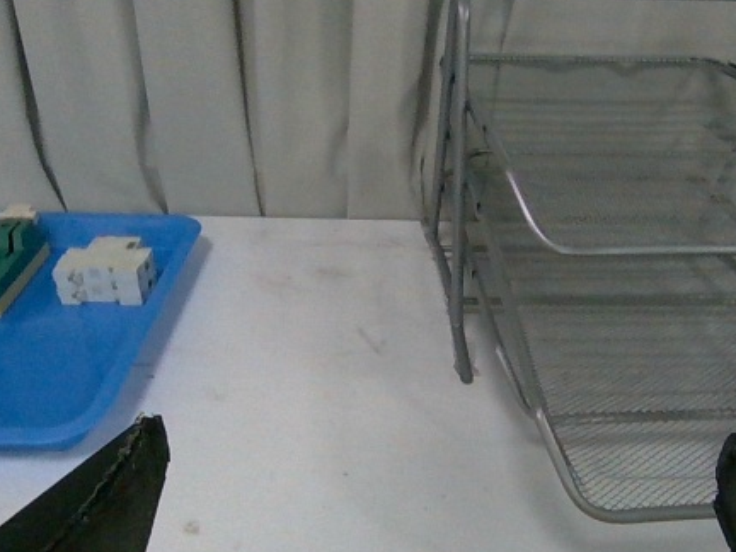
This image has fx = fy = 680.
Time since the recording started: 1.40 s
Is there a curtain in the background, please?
Yes, there is.
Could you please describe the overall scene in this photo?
A white tabletop stands in front of a pale, pleated curtain. On the left is a blue tray holding a white block-shaped item and a partly visible green object, and on the right is a grey metal mesh rack with tiers. Dark gripper fingertips show at the lower edges of the view.
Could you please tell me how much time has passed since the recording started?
1.40 s
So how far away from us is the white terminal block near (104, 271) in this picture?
56.7 cm
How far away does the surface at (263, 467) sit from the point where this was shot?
43.8 cm
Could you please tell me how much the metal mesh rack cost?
I'm sorry, but the photo can't tell me the rack's price.
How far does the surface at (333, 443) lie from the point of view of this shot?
45.7 cm
